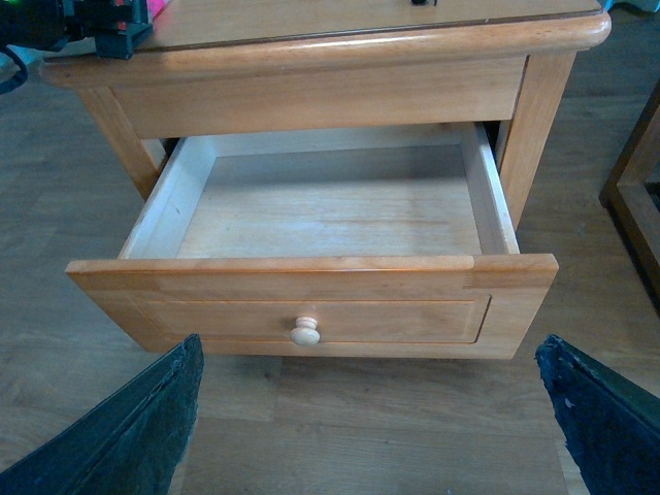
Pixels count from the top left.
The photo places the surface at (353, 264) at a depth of 12 inches.
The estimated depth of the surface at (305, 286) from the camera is 12 inches.
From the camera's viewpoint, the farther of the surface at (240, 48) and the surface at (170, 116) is the surface at (170, 116).
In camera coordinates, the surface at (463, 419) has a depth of 24 inches.
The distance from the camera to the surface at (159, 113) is 16 inches.
